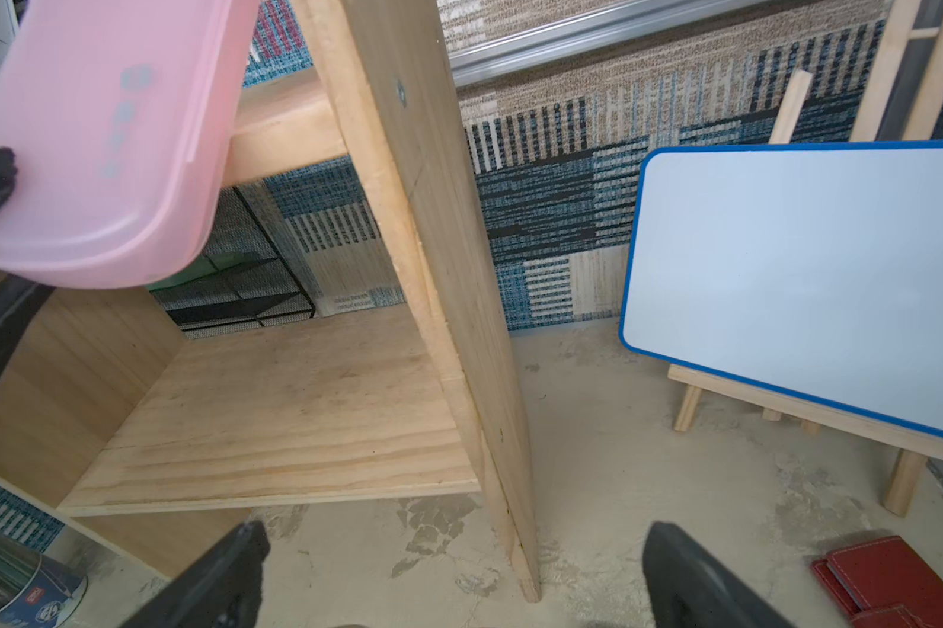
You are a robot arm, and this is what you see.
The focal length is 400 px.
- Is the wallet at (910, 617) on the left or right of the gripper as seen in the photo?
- For the wallet at (910, 617), it's right.
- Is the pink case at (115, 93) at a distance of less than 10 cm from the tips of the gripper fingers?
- no
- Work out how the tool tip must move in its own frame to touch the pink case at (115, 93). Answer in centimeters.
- Move the gripper 11 cm to the left, 9 cm up and 9 cm forward.
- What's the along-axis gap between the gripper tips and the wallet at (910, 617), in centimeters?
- The wallet at (910, 617): 12 cm.
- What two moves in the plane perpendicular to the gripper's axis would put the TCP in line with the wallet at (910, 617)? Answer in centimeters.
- To line the gripper up with the wallet at (910, 617) in its own frame, it should move 35 cm to the right and 24 cm down.
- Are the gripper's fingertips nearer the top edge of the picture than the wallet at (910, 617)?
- Yes.
